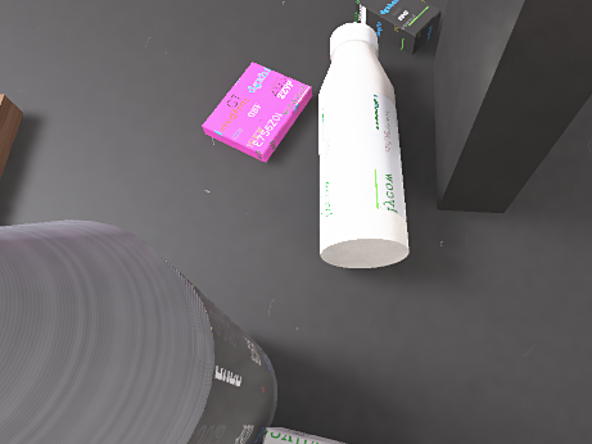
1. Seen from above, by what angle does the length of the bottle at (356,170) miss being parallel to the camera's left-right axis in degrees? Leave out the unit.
89
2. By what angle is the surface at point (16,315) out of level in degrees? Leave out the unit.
63
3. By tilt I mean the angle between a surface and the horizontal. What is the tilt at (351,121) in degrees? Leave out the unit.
12
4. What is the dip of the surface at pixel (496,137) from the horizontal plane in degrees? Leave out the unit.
90
